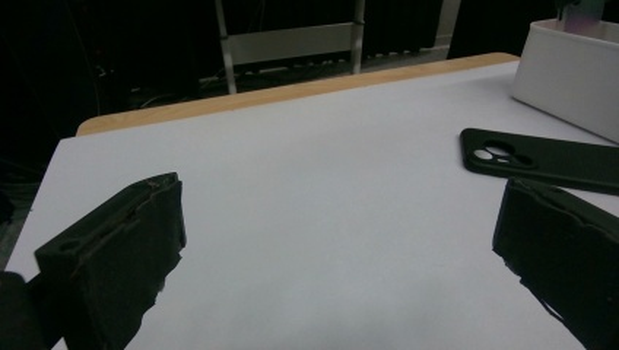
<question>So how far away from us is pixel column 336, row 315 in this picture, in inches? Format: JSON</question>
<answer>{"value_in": 7.7}</answer>
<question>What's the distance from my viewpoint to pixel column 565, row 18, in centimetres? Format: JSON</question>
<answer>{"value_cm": 38.0}</answer>
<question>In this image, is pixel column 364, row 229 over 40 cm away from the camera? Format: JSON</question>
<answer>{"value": false}</answer>
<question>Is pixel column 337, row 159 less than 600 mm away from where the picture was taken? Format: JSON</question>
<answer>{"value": true}</answer>
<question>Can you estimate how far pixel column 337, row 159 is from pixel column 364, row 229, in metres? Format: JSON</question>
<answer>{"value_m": 0.097}</answer>
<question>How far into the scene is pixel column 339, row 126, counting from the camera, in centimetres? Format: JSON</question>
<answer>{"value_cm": 38.3}</answer>
